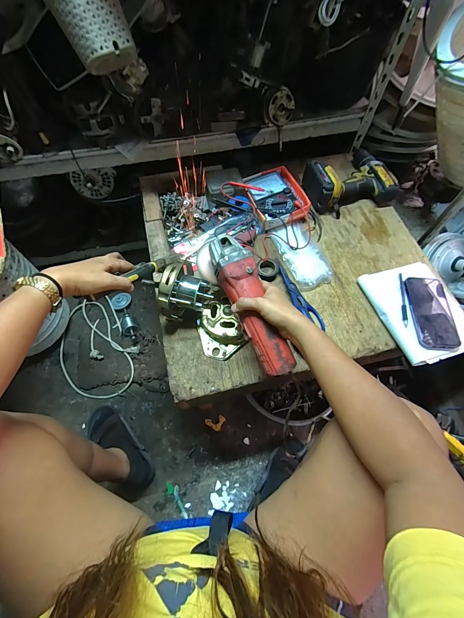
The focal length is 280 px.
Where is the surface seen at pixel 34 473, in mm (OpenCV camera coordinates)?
(-253, 211, 357)

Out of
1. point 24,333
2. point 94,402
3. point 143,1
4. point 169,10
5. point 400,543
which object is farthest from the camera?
point 94,402

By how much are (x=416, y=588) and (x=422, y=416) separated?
21.5cm

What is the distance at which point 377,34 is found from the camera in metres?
0.654

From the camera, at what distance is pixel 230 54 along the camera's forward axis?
0.682 meters

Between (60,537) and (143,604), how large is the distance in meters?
0.210

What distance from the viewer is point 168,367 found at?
0.554 meters

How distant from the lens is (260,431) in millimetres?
803

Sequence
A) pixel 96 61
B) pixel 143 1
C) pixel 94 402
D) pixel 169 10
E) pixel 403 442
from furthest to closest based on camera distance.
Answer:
pixel 94 402
pixel 169 10
pixel 143 1
pixel 96 61
pixel 403 442

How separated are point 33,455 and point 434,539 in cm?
43.9

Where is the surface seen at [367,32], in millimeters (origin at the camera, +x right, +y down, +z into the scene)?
(316, -646, 651)

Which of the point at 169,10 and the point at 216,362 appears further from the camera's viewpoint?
the point at 169,10

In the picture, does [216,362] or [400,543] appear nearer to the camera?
[400,543]

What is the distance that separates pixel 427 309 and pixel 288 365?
0.366 meters

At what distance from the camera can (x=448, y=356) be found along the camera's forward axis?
559 millimetres

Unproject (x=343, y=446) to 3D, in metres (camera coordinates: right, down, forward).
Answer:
(0.153, 0.190, 0.384)

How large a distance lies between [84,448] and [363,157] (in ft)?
3.183

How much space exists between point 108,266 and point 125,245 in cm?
67.4

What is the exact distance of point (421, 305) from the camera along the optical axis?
1.958 feet

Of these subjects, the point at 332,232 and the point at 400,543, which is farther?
the point at 332,232

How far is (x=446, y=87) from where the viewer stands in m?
0.555

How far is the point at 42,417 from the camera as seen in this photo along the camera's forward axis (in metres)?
0.435

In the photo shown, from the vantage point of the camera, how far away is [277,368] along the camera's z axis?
17.38 inches
